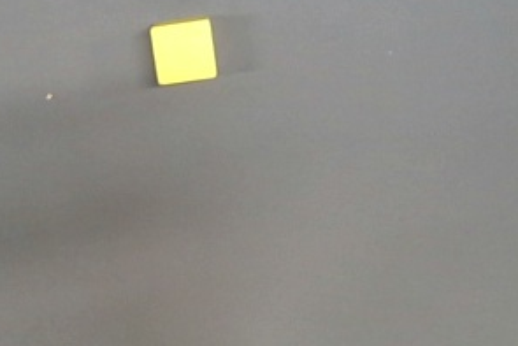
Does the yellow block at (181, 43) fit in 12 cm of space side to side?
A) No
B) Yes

B) Yes

